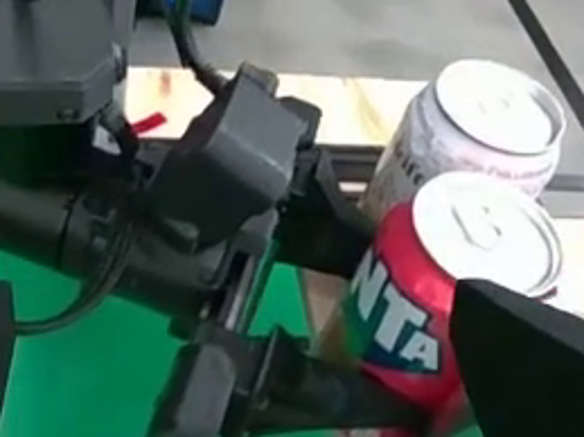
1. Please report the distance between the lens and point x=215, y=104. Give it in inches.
10.4 inches
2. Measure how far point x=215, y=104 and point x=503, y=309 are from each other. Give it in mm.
181 millimeters
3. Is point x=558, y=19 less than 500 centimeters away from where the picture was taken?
yes
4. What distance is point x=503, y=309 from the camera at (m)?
0.100 meters
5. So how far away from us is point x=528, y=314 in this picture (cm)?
9.7 centimeters
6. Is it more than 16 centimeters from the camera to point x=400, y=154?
yes
